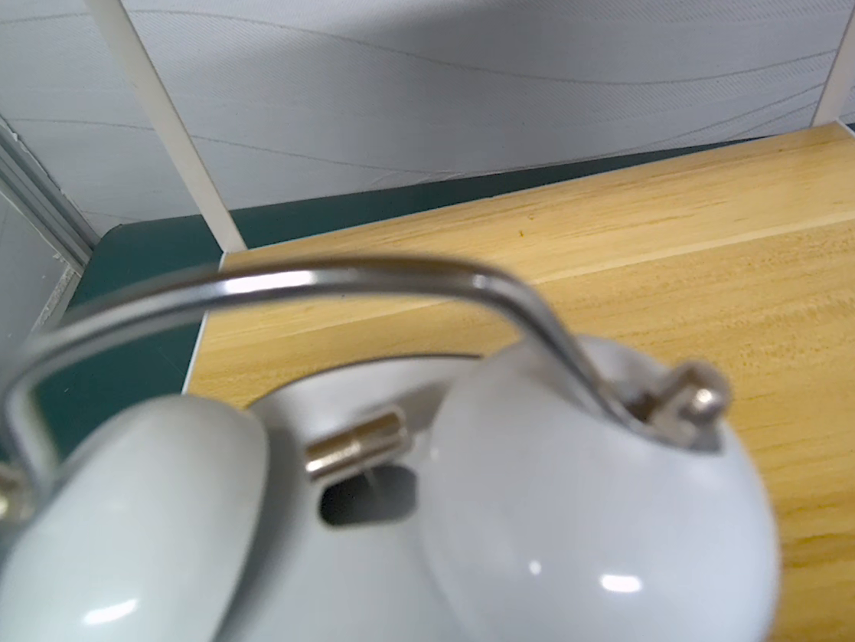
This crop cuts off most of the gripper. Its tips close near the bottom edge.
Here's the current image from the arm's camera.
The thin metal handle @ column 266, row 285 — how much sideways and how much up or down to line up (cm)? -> 2.2cm to the left / 6.7cm up
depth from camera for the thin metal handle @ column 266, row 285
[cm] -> 5.8cm
